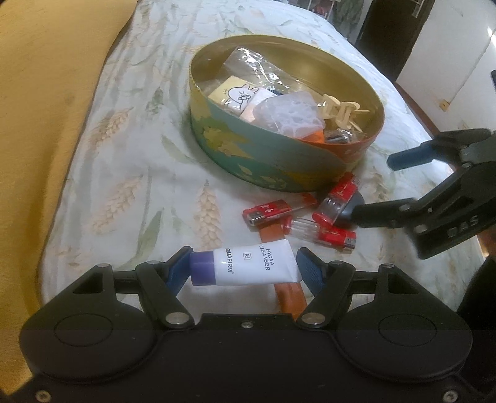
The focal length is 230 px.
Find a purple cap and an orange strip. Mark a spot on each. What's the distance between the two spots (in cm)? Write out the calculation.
Purple cap: at (203, 268), depth ≈ 13.1 cm
Orange strip: at (287, 294), depth ≈ 19.0 cm
Gap in the image plane ≈ 7.6 cm
Depth gap = 19.0 - 13.1 = 5.9 cm
Straight-line distance = √(gap in the image plane² + depth gap²) = √(7.6² + 5.9²) = 9.6 cm
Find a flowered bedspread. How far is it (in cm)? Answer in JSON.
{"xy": [130, 174], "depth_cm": 23.4}
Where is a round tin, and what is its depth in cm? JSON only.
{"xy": [278, 167], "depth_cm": 23.5}
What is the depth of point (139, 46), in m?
0.383
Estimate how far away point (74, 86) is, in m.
0.224
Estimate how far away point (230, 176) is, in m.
0.263
